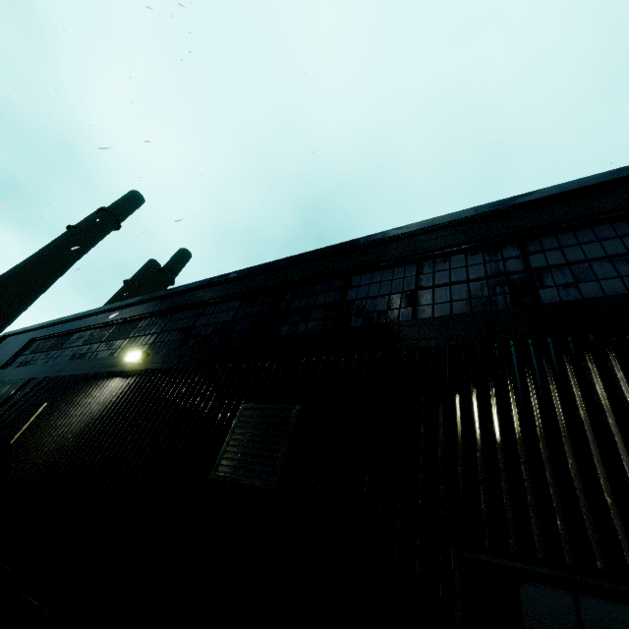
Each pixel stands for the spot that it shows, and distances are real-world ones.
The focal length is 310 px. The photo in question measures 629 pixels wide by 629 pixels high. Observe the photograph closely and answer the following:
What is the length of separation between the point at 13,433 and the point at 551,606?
10.0 meters

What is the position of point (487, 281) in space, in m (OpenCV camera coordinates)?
(2.39, -0.45, 4.34)

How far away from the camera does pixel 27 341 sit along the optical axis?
12547 mm

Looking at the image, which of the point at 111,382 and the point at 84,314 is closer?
the point at 111,382

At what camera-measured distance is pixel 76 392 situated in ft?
24.1

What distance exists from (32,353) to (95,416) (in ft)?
26.6

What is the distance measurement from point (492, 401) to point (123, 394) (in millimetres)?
6500

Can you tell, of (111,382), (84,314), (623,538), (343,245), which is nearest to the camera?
(623,538)

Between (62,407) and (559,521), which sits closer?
(559,521)

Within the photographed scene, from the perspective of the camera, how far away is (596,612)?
2.03 metres

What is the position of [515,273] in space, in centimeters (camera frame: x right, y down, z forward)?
(270, -55, 422)

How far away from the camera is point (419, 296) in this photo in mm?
4730

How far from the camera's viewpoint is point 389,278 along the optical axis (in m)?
5.34

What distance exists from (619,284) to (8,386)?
14562 mm

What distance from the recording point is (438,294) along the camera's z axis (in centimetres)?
458

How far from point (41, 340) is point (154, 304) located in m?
6.93

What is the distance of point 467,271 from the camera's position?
15.2 ft

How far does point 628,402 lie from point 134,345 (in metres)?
9.07

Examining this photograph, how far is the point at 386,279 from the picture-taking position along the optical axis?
211 inches

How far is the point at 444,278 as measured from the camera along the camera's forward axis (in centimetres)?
475

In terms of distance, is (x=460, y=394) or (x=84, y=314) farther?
(x=84, y=314)

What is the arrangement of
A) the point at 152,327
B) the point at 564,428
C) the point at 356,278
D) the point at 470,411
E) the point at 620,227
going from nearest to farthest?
the point at 564,428
the point at 470,411
the point at 620,227
the point at 356,278
the point at 152,327

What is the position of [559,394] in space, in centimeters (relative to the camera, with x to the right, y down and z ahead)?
(223, 73, 286)
